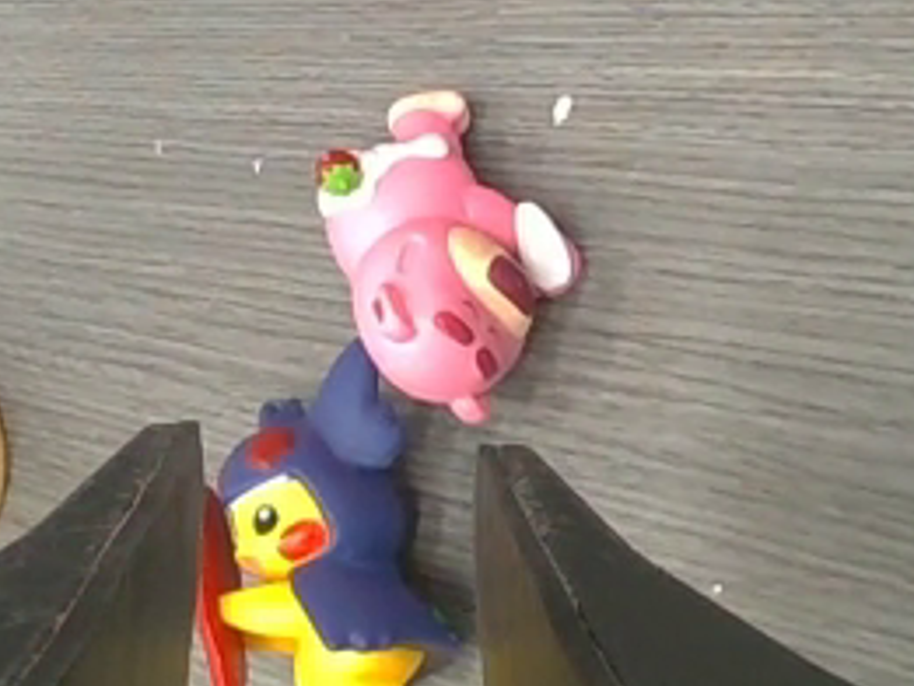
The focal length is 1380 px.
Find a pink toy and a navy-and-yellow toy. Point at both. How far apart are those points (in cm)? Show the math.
Pink toy: pixel (446, 260), depth ≈ 24.5 cm
Navy-and-yellow toy: pixel (306, 488), depth ≈ 25.5 cm
Difference across the image ≈ 4.9 cm
Depth difference = 25.5 - 24.5 = 1.0 cm
Total distance = √(difference across the image² + depth difference²) = √(4.9² + 1.0²) = 5.0 cm
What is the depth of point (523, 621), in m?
0.11
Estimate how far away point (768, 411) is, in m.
0.24
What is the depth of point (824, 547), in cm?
22.6
